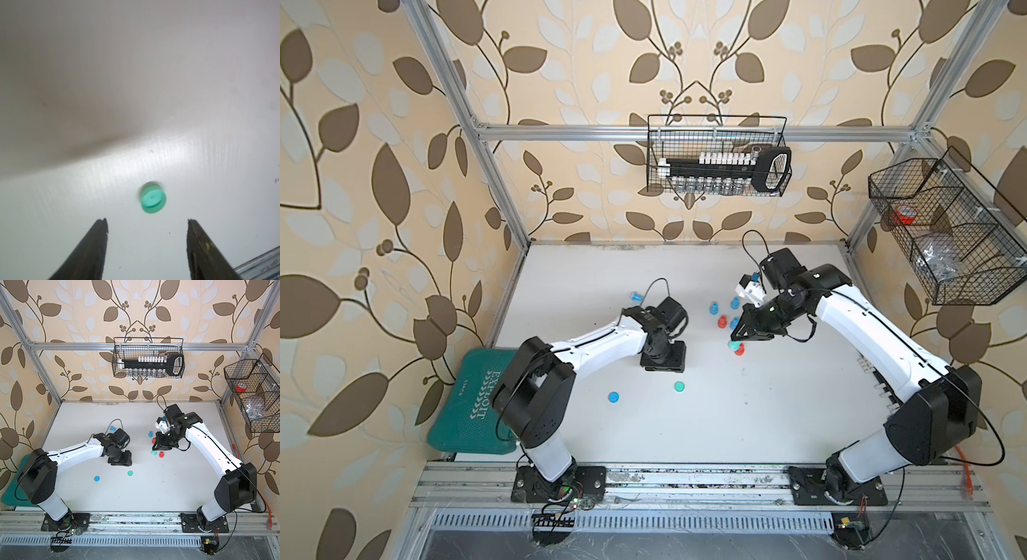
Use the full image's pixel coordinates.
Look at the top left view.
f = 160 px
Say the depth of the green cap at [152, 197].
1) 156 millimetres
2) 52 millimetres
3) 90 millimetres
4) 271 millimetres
1
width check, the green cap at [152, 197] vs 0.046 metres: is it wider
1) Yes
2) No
2
